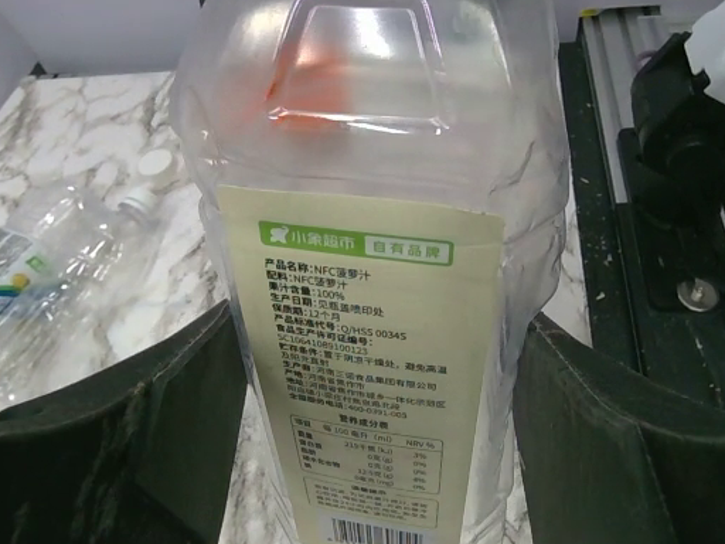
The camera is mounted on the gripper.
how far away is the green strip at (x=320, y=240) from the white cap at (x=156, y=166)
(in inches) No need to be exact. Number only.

22

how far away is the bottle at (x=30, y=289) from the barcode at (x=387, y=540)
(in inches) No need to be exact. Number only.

18

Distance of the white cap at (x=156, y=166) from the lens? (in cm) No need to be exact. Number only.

59

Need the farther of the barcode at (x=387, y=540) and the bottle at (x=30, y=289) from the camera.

bottle

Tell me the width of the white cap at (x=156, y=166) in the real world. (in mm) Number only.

39

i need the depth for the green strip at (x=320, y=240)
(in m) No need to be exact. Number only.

0.10

